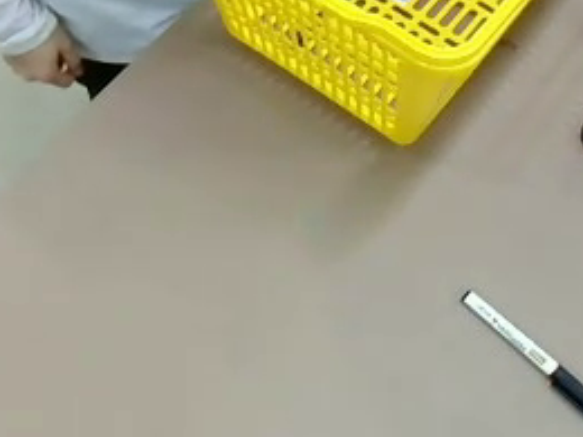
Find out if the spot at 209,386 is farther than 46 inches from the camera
no
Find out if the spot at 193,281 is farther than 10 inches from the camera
yes
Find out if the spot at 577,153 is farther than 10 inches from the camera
yes
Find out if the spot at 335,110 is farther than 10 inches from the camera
yes
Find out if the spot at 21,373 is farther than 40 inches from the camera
no
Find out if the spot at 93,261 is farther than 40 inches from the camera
no
